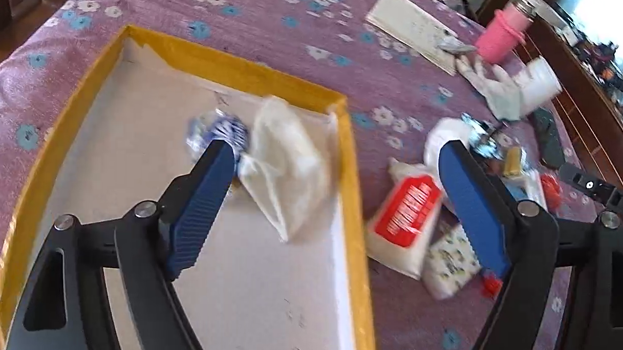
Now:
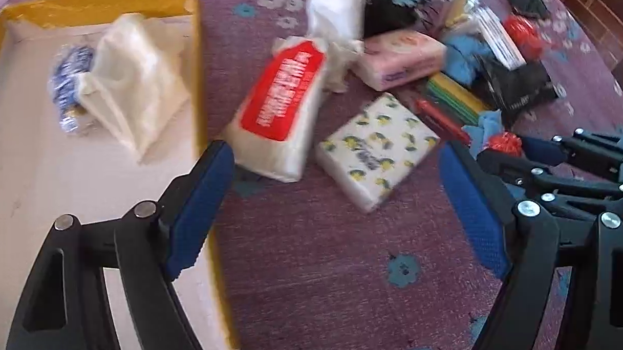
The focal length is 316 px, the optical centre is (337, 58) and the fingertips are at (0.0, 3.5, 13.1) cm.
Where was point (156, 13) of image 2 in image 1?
[300, 103]
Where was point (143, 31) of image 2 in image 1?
[303, 129]
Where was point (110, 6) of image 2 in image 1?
[257, 79]
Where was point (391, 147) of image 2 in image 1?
[463, 261]
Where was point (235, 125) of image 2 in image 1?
[371, 229]
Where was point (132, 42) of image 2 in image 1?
[288, 134]
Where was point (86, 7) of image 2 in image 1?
[231, 71]
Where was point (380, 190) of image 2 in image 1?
[453, 287]
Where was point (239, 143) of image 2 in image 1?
[372, 243]
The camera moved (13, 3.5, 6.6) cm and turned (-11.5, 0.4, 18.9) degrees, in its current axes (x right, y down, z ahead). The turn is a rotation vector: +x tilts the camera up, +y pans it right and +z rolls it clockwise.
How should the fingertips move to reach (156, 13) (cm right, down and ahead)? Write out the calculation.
In image 1: (300, 103)
Lens distortion: too large to triangulate
Depth ≈ 25.2 cm
Right of the camera ≈ -16.5 cm
Down from the camera ≈ -4.2 cm
Offset = (right, down, depth) - fingertips = (-16.5, -4.2, 25.2) - (0.0, 3.5, 13.1) = (-16.5, -7.7, 12.1) cm
Between the fingers? no
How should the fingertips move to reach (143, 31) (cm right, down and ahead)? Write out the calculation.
In image 1: (303, 129)
Lens distortion: too large to triangulate
Depth ≈ 20.9 cm
Right of the camera ≈ -14.9 cm
Down from the camera ≈ -2.0 cm
Offset = (right, down, depth) - fingertips = (-14.9, -2.0, 20.9) - (0.0, 3.5, 13.1) = (-14.9, -5.5, 7.8) cm
Between the fingers? no
